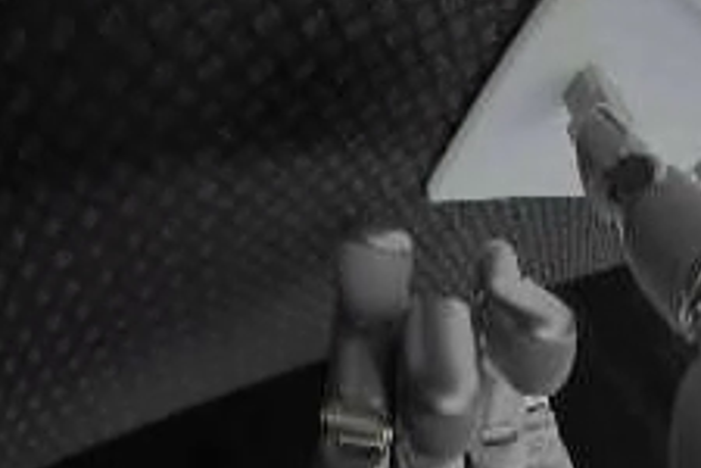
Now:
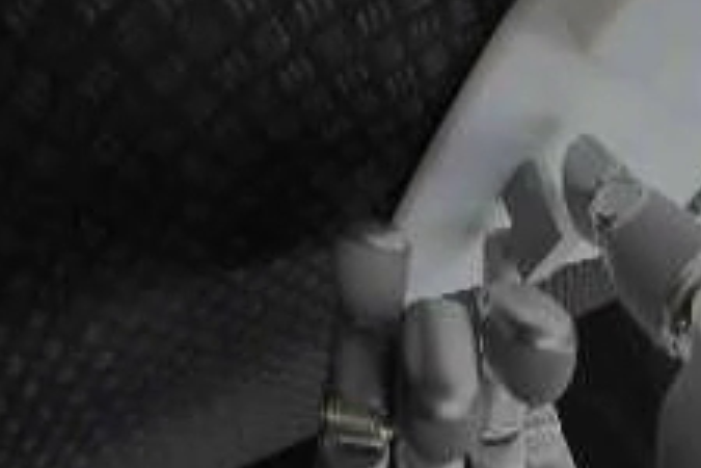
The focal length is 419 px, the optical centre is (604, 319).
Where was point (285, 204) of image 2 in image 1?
[398, 65]
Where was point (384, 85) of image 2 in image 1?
out of view
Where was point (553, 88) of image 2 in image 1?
[619, 0]
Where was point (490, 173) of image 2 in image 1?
[561, 70]
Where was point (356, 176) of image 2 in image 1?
[458, 52]
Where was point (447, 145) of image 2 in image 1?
[535, 33]
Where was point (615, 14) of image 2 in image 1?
out of view
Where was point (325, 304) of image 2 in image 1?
[403, 183]
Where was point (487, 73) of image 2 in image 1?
out of view
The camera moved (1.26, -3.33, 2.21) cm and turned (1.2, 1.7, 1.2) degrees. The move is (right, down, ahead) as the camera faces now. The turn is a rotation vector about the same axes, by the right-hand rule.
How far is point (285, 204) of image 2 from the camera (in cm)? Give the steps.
In image 1: (398, 65)
Lens distortion: too large to triangulate
Depth by eye ≈ 8.2 cm
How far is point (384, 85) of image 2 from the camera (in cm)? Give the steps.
In image 1: out of view, so can't triangulate
Depth by eye ≈ 7.7 cm
